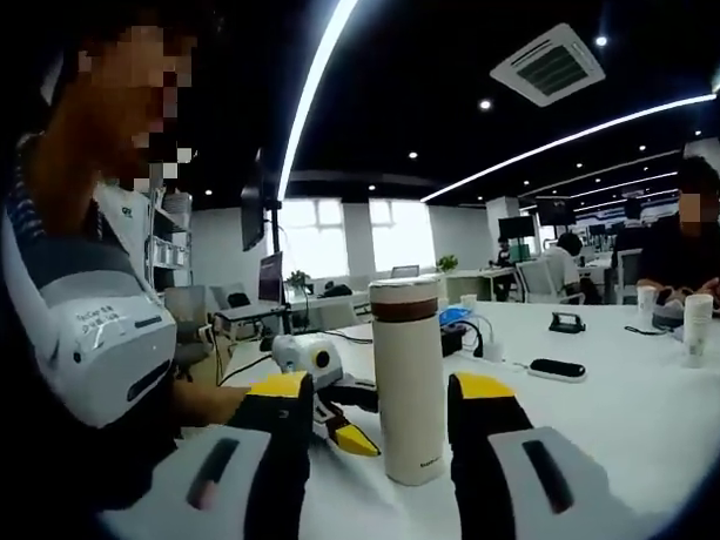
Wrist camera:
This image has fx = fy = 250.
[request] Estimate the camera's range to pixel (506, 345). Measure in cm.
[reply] ~55.2 centimeters.
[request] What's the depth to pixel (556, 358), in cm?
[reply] ~39.1 centimeters.
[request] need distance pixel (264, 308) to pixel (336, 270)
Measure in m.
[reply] ~3.825 meters.
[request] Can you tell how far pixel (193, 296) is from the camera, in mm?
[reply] ~1712 millimeters.
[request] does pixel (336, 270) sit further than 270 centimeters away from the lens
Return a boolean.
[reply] True
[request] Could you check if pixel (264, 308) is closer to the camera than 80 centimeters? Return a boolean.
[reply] False
